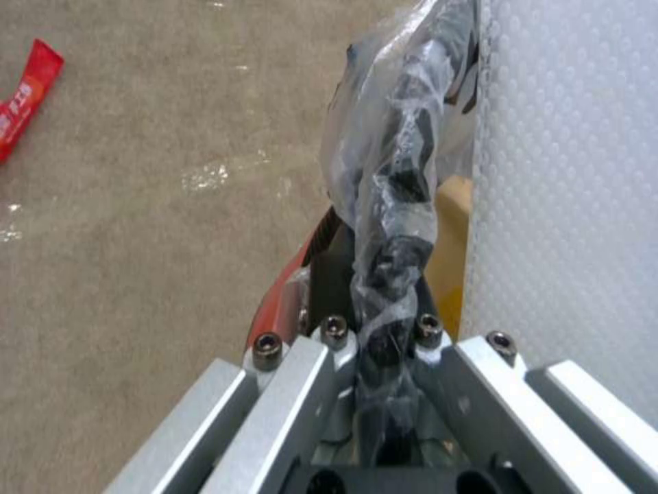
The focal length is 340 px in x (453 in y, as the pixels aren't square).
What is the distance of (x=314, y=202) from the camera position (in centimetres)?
62.6

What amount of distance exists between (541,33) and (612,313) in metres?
0.074

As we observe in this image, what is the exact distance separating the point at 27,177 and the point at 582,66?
62.7 cm

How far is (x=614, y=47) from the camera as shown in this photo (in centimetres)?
9.5

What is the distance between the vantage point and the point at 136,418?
41.7 cm

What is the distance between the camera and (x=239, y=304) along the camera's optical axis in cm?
51.2

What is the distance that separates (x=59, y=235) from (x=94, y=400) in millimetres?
181

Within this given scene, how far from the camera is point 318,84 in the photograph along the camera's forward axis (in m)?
0.740

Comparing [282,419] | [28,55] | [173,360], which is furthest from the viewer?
[28,55]

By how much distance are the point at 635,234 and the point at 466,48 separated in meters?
0.071

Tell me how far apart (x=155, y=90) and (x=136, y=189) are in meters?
0.160

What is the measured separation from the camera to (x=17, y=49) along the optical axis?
21.19 inches

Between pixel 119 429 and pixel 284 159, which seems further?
pixel 284 159

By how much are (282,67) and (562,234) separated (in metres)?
0.697

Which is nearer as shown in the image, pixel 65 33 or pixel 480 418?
pixel 480 418

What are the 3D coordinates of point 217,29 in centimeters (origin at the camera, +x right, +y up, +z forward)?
(-23.0, 33.7, 69.7)

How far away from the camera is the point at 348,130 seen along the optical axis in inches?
4.14

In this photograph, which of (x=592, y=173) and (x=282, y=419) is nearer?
(x=282, y=419)

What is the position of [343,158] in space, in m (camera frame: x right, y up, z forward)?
(0.005, 0.021, 0.107)

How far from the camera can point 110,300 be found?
0.452m

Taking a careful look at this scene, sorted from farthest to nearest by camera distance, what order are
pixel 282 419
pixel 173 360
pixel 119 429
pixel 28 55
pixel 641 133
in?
1. pixel 28 55
2. pixel 173 360
3. pixel 119 429
4. pixel 641 133
5. pixel 282 419

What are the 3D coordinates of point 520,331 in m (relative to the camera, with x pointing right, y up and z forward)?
(0.070, -0.024, 0.122)

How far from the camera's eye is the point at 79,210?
480mm
